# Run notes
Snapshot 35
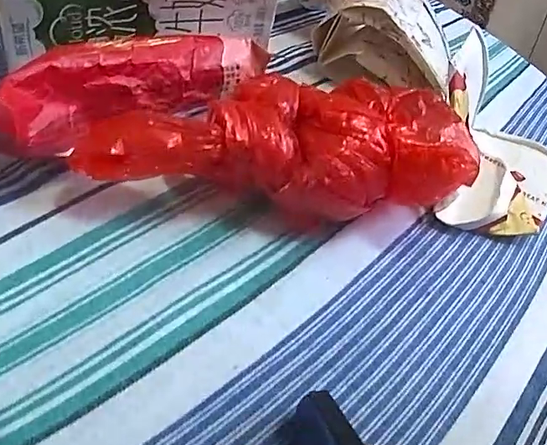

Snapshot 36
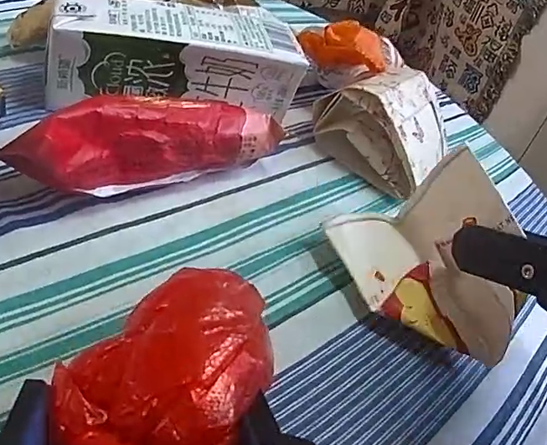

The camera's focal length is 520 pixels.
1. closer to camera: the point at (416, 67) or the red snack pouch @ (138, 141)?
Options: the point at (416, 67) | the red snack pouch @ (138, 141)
the red snack pouch @ (138, 141)
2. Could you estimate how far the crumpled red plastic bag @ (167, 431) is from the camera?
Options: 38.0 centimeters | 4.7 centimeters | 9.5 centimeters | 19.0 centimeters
9.5 centimeters
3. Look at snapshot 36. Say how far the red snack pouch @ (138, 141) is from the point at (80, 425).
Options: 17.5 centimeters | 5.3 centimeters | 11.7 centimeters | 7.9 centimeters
11.7 centimeters
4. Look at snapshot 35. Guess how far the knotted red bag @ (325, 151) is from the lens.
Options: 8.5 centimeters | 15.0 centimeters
15.0 centimeters
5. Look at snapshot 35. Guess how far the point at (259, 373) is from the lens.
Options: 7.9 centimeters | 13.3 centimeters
13.3 centimeters
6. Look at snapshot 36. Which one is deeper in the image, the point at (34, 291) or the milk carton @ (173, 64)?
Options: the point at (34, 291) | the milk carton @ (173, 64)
the milk carton @ (173, 64)
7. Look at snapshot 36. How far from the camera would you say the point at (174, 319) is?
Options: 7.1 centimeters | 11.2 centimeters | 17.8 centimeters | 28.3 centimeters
11.2 centimeters
